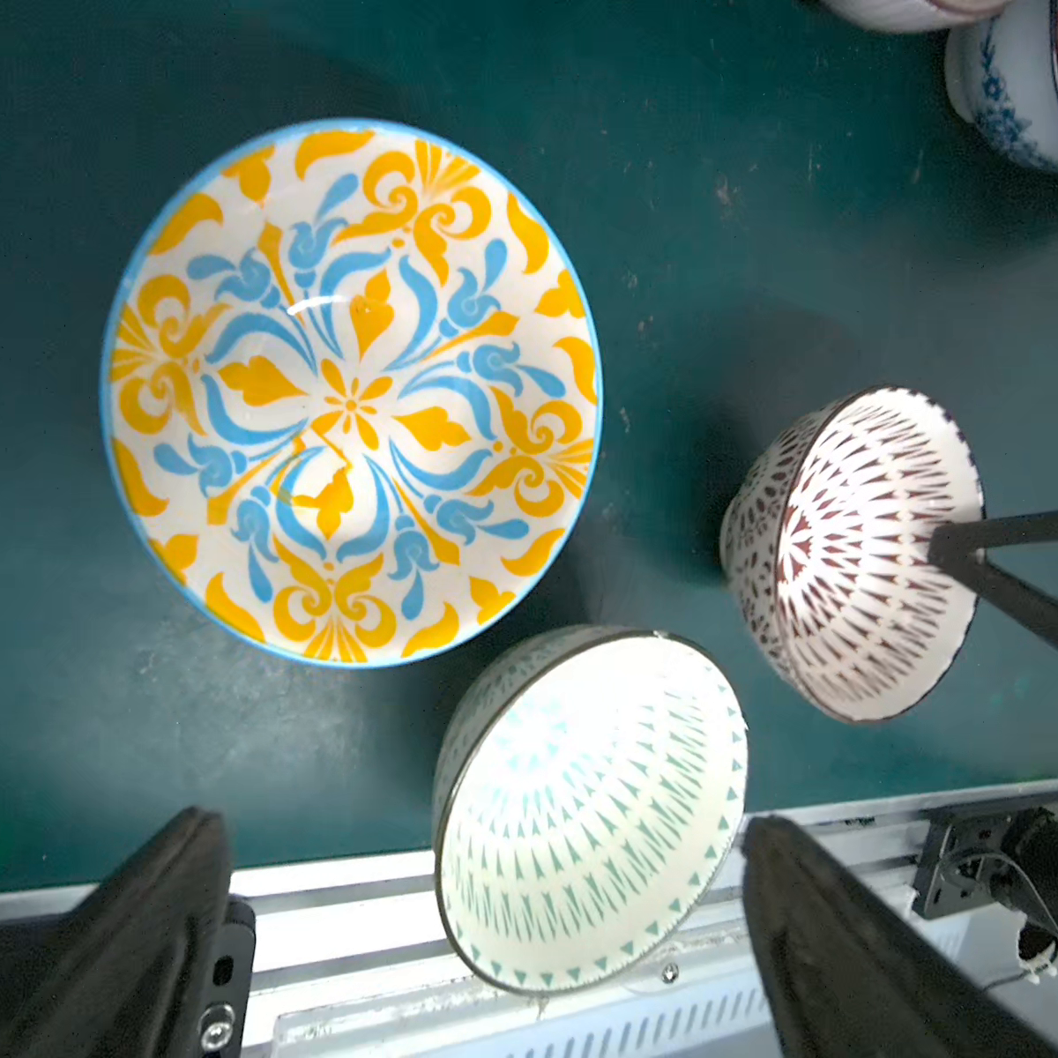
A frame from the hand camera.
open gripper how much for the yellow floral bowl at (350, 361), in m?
0.117 meters.
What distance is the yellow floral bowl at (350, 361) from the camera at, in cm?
17.7 centimeters.
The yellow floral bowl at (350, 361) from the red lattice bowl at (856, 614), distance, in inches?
8.9 inches.
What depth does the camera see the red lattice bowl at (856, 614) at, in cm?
25.0 centimeters.
